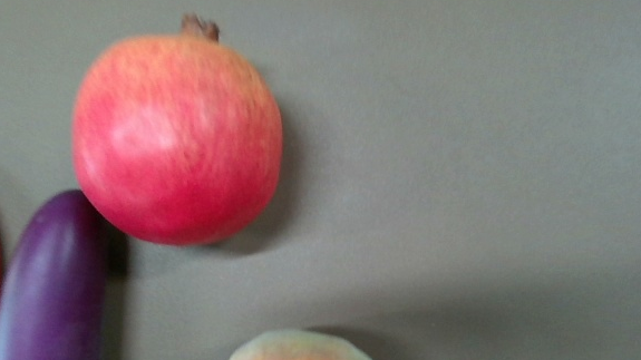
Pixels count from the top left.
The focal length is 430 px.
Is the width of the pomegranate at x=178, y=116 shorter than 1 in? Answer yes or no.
no
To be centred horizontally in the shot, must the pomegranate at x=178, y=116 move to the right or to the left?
right
